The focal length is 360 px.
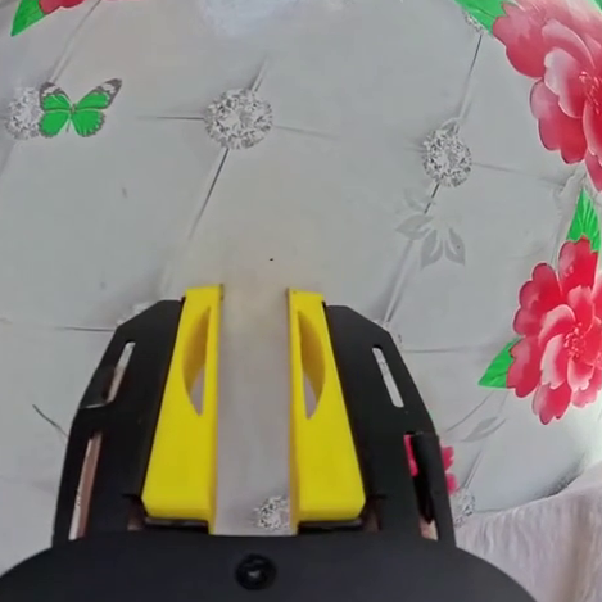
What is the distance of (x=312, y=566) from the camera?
0.157 ft

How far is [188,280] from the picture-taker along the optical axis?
15.7 centimetres

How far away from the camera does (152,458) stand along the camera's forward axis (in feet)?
0.217

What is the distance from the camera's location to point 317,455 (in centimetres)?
7.3

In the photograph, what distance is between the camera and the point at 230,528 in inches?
6.61

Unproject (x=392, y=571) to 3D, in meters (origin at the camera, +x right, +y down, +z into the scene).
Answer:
(0.016, 0.043, 0.048)

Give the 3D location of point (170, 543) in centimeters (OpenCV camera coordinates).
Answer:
(-2.0, 4.0, 4.8)

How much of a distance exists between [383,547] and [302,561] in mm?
14

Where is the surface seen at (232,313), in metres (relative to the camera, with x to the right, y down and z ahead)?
(-0.031, 0.006, 0.162)

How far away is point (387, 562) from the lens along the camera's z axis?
0.161 feet

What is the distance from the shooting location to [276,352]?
0.166 metres

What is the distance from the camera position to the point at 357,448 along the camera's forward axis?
0.074m

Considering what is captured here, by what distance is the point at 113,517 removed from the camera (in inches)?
2.15
